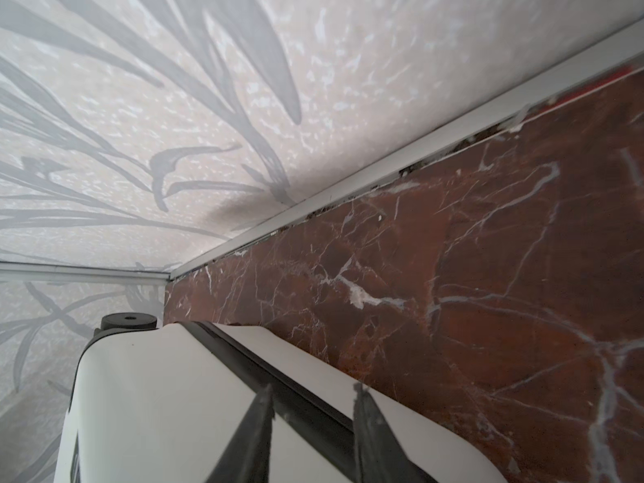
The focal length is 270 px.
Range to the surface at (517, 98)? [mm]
226 mm
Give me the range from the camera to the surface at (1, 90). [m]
0.202 m
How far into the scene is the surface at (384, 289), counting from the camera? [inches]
10.8 in
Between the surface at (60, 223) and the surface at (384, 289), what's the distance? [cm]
51.6 cm
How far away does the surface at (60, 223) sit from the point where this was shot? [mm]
429 mm
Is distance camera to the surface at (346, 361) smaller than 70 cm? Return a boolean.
true
